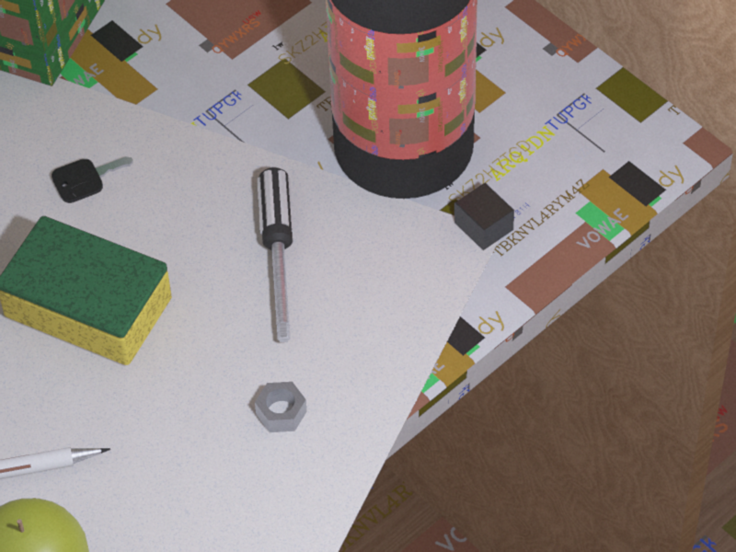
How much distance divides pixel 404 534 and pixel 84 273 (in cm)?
89.7

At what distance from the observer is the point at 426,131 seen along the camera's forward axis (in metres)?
1.449

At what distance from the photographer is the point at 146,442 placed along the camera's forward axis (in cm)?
140.4

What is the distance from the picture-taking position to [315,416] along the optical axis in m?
1.412

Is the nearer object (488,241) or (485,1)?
(488,241)

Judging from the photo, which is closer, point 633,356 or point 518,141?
point 518,141

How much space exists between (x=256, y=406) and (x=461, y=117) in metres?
0.217

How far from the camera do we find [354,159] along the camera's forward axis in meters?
1.488

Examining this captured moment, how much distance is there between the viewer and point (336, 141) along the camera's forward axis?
4.924 feet

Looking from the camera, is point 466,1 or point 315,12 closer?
point 466,1

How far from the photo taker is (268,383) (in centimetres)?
141.0

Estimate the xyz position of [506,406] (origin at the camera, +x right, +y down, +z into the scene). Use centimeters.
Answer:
(11.5, 10.8, 201.6)

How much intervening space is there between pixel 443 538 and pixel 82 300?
910mm

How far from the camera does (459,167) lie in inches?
59.12

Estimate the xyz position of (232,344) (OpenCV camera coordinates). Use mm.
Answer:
(-80, 41, 1442)

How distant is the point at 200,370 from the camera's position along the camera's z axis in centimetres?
143.2
